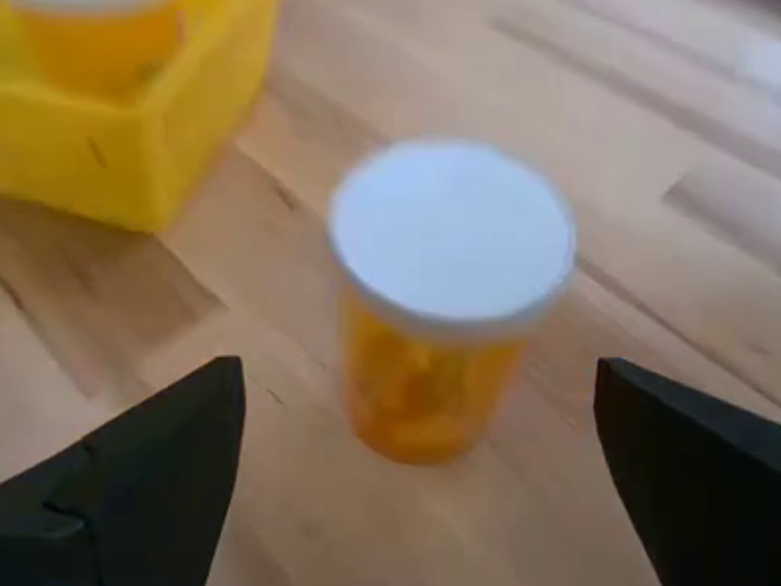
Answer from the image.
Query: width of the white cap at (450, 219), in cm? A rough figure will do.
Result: 4cm.
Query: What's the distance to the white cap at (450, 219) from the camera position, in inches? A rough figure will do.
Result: 5in.
